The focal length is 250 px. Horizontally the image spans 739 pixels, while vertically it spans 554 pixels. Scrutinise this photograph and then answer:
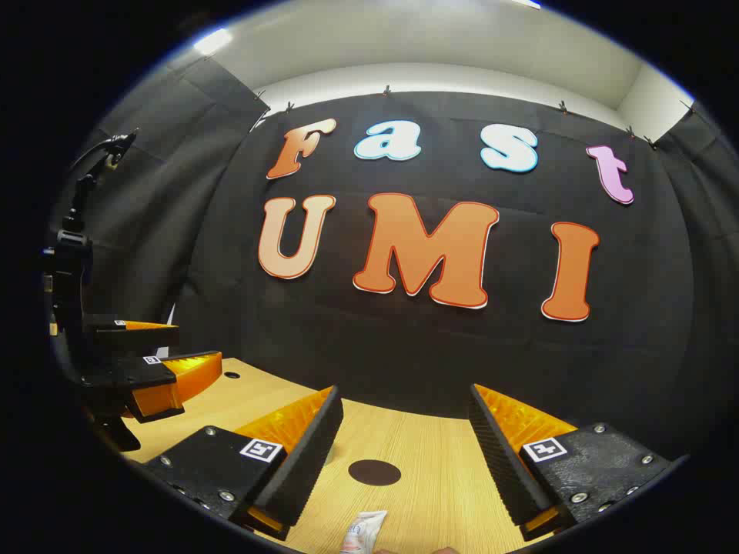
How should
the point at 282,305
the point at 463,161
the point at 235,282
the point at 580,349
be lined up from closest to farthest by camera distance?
the point at 580,349 < the point at 463,161 < the point at 282,305 < the point at 235,282

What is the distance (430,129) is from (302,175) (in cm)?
46.3

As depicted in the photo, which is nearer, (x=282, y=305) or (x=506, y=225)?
(x=506, y=225)

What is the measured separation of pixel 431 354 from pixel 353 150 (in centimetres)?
74.6

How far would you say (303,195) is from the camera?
75.4cm

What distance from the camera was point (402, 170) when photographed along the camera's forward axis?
65.1cm

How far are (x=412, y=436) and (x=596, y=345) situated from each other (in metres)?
0.55

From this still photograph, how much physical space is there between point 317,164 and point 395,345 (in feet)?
2.31

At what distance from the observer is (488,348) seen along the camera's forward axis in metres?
0.52

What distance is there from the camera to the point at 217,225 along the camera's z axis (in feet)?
2.61

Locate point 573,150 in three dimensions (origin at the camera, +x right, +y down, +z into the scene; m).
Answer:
(0.627, -0.483, 0.477)

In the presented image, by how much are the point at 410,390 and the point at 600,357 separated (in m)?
0.55

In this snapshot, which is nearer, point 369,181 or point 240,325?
point 369,181

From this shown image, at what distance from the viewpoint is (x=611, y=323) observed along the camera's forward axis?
1.306 ft

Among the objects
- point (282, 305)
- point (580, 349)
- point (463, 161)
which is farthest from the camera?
point (282, 305)

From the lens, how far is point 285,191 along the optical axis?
78.8 cm

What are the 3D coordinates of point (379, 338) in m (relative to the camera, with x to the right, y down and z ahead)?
(0.024, 0.181, 0.616)

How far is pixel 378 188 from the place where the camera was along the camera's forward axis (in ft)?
2.18

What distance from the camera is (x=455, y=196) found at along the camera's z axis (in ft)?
1.93

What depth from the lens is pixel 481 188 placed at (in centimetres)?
56.7

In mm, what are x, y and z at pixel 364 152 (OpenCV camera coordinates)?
(-30, -458, 710)

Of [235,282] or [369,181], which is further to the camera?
[235,282]

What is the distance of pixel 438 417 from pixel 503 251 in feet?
1.73
